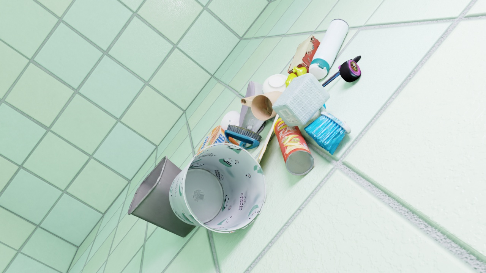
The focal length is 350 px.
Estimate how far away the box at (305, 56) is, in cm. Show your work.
Edge pixels: (313, 35), (289, 73)
Physical size ~ 16.3 cm
Size in the image = sqrt((313 - 289)**2 + (73 - 35)**2) = 45 px
Depth = focal length * physical size / size in the image = 350 * 16.3 / 45 = 126.8 cm
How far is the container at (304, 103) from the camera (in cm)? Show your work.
Edge pixels: (319, 81), (282, 119)
Physical size ~ 13.7 cm
Size in the image = sqrt((319 - 282)**2 + (119 - 81)**2) = 53 px
Depth = focal length * physical size / size in the image = 350 * 13.7 / 53 = 90.5 cm
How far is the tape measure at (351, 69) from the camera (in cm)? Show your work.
Edge pixels: (350, 59), (350, 82)
Physical size ~ 6.1 cm
Size in the image = 82 - 59 = 23 px
Depth = focal length * physical size / size in the image = 350 * 6.1 / 23 = 92.8 cm
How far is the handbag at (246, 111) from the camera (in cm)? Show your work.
Edge pixels: (261, 85), (248, 129)
Physical size ~ 17.6 cm
Size in the image = sqrt((261 - 248)**2 + (129 - 85)**2) = 46 px
Depth = focal length * physical size / size in the image = 350 * 17.6 / 46 = 133.9 cm
